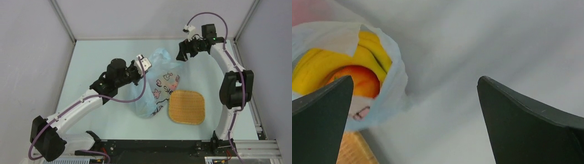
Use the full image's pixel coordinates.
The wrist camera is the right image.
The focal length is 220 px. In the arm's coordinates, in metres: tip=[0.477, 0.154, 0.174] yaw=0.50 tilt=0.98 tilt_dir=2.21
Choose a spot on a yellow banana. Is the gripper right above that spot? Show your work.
Yellow banana: pixel (328, 68)
Where the gripper would land: (438, 77)
Gap right in the picture ~ -0.125 m
Gap up in the picture ~ 0.011 m
Picture right, in the arm's axes = (cos(yaw), sin(yaw)) = (cos(0.50), sin(0.50)) = (0.878, 0.479)
Picture up, in the arm's axes = (-sin(yaw), cos(yaw)) = (-0.479, 0.878)
Move = gap right * picture right + gap up * picture up = -0.125 * (0.878, 0.479) + 0.011 * (-0.479, 0.878) = (-0.115, -0.050) m
New position = tip + move = (0.477, 0.154) + (-0.115, -0.050) = (0.362, 0.104) m
Distance to move = sqrt((-0.115)**2 + (-0.050)**2) = 0.125 m
Lined up (within 0.02 m)? 0.125 >= 0.02, so no
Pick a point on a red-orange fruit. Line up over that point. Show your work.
Red-orange fruit: pixel (359, 80)
Where the gripper would land: (438, 77)
Gap right in the picture ~ -0.090 m
Gap up in the picture ~ -0.003 m
Picture right, in the arm's axes = (cos(yaw), sin(yaw)) = (cos(0.50), sin(0.50)) = (0.878, 0.479)
Picture up, in the arm's axes = (-sin(yaw), cos(yaw)) = (-0.479, 0.878)
Move = gap right * picture right + gap up * picture up = -0.090 * (0.878, 0.479) + (-0.003) * (-0.479, 0.878) = (-0.078, -0.046) m
New position = tip + move = (0.477, 0.154) + (-0.078, -0.046) = (0.399, 0.108) m
Distance to move = sqrt((-0.078)**2 + (-0.046)**2) = 0.091 m
Already lined up (within 0.02 m)? 0.091 >= 0.02, so no
